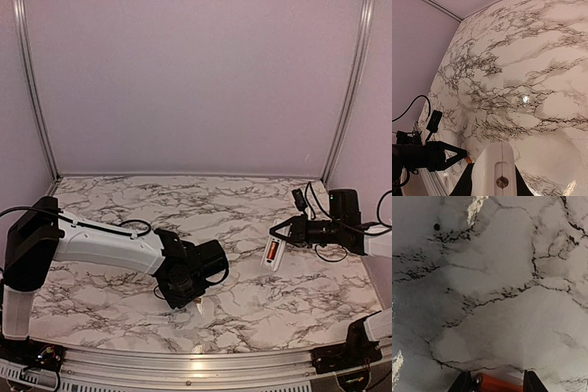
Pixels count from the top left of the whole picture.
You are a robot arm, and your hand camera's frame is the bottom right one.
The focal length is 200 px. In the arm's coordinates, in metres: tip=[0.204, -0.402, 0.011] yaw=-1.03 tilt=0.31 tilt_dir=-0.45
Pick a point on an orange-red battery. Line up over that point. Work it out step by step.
Orange-red battery: pixel (498, 387)
Going straight down, the gripper lands at: (495, 376)
Gap right in the image ≈ 0.001 m
Gap up in the image ≈ -0.006 m
Image right, in the arm's axes = (cos(yaw), sin(yaw)) = (cos(-1.03), sin(-1.03)) = (0.515, -0.857)
Image up, in the arm's axes = (-sin(yaw), cos(yaw)) = (0.857, 0.515)
Move = gap right · image right + gap up · image up = 0.001 · (0.515, -0.857) + (-0.006) · (0.857, 0.515) = (-0.005, -0.004) m
New position = tip + move = (0.204, -0.402) + (-0.005, -0.004) = (0.199, -0.406) m
Distance to move = √((-0.005)² + (-0.004)²) = 0.006 m
Lined up before moving (within 0.02 m)? 0.006 < 0.02, so yes
